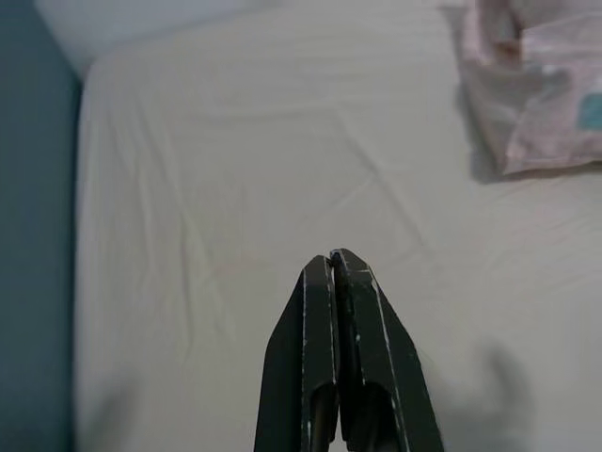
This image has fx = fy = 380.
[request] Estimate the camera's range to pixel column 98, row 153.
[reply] 54.2 cm
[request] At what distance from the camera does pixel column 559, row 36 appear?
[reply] 43.1 cm
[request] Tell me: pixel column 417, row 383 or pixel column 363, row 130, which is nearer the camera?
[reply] pixel column 417, row 383
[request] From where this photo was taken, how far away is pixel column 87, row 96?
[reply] 62.2 cm
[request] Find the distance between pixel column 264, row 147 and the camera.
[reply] 52.8 cm
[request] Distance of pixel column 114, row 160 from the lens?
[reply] 53.3 cm
